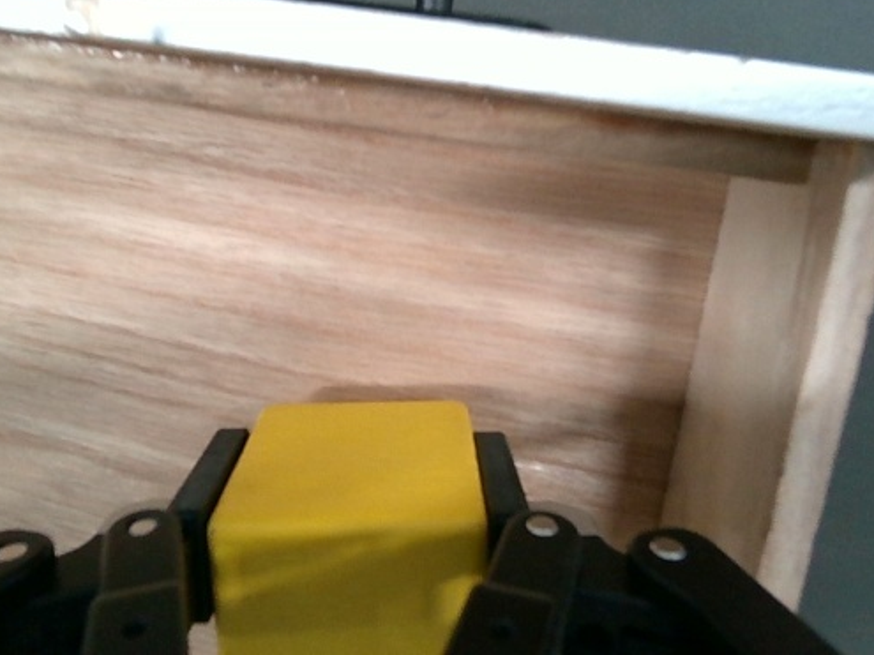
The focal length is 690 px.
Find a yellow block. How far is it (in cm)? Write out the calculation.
Pixel: (348, 521)
Endpoints: (209, 527), (484, 527)
Size in the image = 484 - 209 = 275 px
Actual size ≈ 4.7 cm
Depth = focal length × actual size / size in the image = 690 × 4.7 / 275 = 11.8 cm
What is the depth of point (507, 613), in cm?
8.6
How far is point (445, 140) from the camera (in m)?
0.17
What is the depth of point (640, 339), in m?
0.17
